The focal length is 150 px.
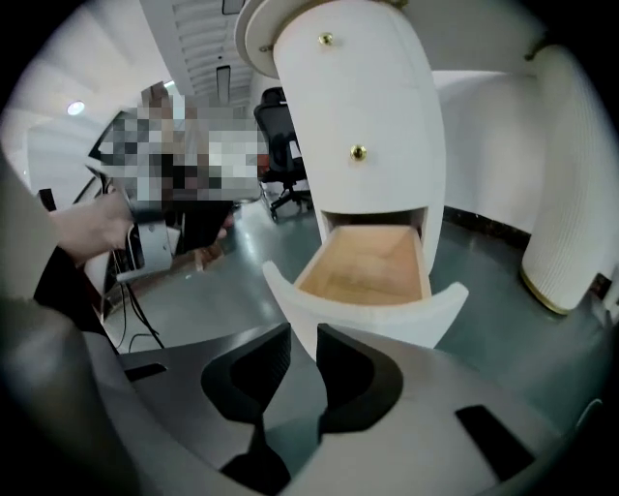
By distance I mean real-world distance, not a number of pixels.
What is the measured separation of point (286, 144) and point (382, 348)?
1500mm

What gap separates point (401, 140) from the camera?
0.602ft

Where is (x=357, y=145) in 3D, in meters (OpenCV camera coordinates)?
(0.079, -0.172, 0.204)

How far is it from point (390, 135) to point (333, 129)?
9.8 centimetres

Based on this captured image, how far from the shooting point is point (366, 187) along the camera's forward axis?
9.53 inches

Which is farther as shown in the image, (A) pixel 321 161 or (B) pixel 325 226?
(B) pixel 325 226

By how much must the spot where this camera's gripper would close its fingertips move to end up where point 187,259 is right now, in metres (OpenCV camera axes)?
(-0.839, 0.011, 0.725)

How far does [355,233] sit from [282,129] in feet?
4.26

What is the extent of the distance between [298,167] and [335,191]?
1.17 m

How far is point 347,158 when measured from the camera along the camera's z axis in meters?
0.23

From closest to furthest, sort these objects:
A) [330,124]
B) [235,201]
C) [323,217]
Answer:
[235,201], [330,124], [323,217]

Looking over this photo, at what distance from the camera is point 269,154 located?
3.780 feet

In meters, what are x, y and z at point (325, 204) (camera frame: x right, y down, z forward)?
(0.036, -0.104, 0.328)

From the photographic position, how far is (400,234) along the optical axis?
1.076 ft

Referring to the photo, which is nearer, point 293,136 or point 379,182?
point 379,182

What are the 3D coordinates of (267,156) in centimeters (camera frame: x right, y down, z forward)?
(-38.5, -85.1, 116.8)

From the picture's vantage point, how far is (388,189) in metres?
0.23

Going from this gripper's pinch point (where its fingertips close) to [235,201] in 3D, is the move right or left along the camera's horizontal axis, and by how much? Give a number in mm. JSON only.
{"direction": "left", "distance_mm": 79}

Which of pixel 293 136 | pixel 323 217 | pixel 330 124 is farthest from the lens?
pixel 293 136

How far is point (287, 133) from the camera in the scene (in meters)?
1.11

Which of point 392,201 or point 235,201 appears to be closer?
point 235,201

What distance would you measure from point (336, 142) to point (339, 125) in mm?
31

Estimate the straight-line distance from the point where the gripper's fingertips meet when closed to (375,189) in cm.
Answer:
24.2

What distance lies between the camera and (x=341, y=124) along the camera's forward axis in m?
0.20

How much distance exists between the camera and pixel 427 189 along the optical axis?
0.739 feet

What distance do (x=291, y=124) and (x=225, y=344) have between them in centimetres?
156.5
